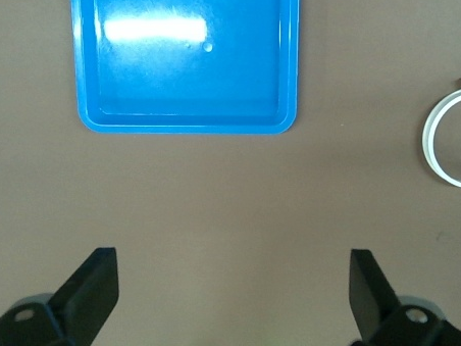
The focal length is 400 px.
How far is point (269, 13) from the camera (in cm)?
60.6
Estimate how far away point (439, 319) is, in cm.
10.4
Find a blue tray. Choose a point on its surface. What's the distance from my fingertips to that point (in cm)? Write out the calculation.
Where the fingertips would meet: at (233, 271), depth ≈ 16.4 cm
Blue tray: at (186, 36), depth ≈ 61.0 cm
Forward = object depth - fingertip depth = 61.0 - 16.4 = 44.6 cm
Right of the fingertips ≈ -10.1 cm
Down from the fingertips ≈ -19.4 cm
Distance = √(forward² + right² + down²) = √(44.6² + (-10.1)² + (-19.4)²) = 49.7 cm
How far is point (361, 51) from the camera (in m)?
0.618
